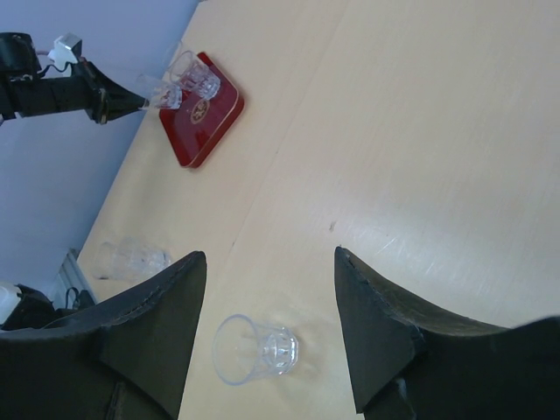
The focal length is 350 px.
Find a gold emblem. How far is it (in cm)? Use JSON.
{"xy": [201, 108], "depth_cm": 65.8}
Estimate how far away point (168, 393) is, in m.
0.098
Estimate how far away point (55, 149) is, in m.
0.783
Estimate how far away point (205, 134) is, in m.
0.623
